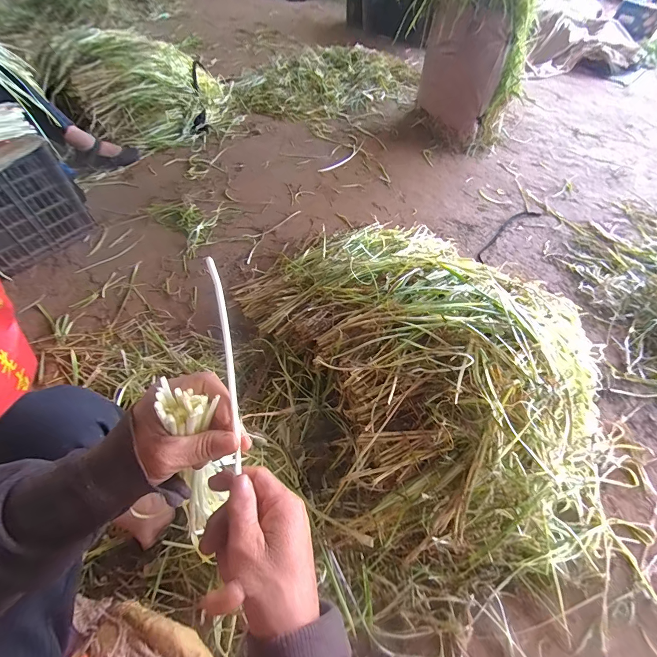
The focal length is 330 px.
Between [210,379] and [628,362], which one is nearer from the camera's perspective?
[210,379]

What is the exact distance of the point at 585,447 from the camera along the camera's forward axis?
788 millimetres

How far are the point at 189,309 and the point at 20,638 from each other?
30.38 inches

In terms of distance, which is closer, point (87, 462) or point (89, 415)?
point (87, 462)

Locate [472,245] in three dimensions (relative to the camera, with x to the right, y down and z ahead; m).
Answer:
(0.540, -0.311, 1.260)

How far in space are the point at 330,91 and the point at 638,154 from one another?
171.3 cm

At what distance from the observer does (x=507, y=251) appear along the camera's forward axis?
1262mm

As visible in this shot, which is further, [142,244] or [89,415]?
[142,244]

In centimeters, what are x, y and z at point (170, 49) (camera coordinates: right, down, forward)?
(-71.7, -127.1, 152.2)

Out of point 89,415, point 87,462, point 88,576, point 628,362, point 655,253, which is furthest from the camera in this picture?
point 655,253

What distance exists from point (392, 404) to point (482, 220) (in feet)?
3.549

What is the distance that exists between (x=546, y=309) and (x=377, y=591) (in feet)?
2.173

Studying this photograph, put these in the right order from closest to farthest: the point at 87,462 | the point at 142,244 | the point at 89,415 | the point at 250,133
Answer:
the point at 87,462 → the point at 89,415 → the point at 142,244 → the point at 250,133

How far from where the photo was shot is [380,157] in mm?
1591

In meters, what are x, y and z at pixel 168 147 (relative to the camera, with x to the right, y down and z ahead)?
(-0.709, -0.803, 1.485)

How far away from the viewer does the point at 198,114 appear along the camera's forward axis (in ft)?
5.145

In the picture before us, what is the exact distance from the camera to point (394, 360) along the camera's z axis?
24.54 inches

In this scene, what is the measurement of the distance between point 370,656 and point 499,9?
80.52 inches

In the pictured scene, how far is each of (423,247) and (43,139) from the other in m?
1.157

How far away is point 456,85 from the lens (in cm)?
169.3

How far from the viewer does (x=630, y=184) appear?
5.319 ft

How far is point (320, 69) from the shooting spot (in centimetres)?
211.8

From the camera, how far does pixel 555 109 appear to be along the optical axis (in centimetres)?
204.9
